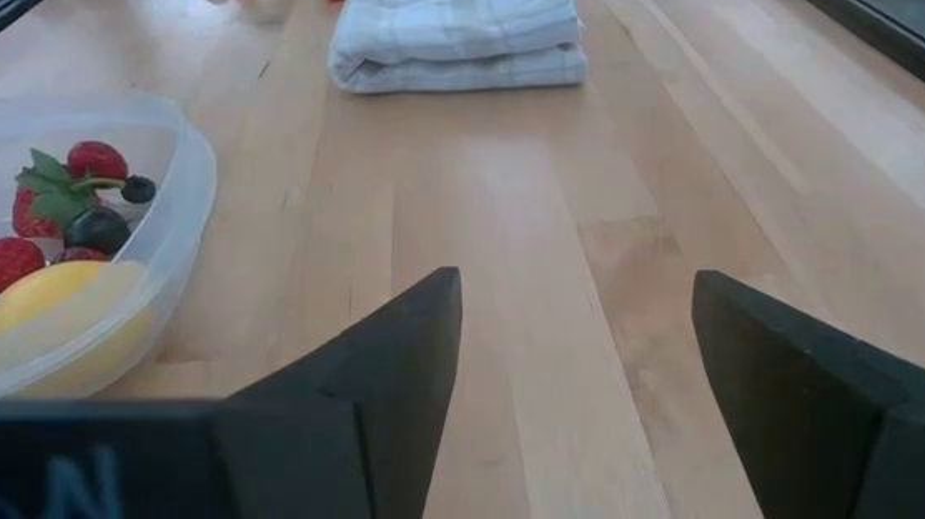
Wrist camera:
From the wrist camera's view, which side of the tupperware at (70, 350) faces away from the gripper: right or left? Answer: left
Measuring sideways from the tupperware at (70, 350), which edge of the frame, left or right, could a ruler reach in the shortest distance? Answer: left
